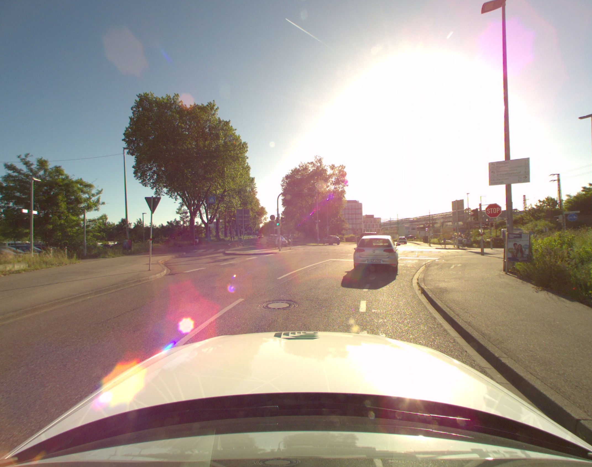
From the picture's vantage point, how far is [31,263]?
12.4 meters

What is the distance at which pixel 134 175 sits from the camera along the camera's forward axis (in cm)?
4472

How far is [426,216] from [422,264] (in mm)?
52719

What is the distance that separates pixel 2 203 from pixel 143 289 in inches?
604

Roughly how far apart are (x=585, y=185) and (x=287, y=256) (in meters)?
59.6

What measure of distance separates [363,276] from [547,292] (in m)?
4.76

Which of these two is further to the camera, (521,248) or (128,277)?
(128,277)

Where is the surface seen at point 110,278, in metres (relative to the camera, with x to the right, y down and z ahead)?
(-6.39, 1.53, 9.14)

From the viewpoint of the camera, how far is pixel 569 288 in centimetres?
543

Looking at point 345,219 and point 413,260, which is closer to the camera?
point 413,260

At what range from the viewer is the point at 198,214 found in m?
54.5

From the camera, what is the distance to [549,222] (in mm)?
47720

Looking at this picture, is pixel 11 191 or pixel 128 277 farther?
pixel 11 191

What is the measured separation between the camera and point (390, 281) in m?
8.38

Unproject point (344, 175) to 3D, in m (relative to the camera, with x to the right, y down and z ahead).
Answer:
(12.06, -14.27, 66.57)

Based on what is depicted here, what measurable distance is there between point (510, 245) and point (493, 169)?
243cm

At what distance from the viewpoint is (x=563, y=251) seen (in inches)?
294

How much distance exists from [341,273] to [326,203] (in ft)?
181

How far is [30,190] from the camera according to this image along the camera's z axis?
54.4 ft

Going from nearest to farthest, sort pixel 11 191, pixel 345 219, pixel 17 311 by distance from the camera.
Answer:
pixel 17 311, pixel 11 191, pixel 345 219

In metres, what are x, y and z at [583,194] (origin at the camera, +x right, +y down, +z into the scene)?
(47.64, -6.35, 45.13)

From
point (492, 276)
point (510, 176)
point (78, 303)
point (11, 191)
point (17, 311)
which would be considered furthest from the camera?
point (11, 191)

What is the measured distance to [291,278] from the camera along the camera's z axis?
9042 mm
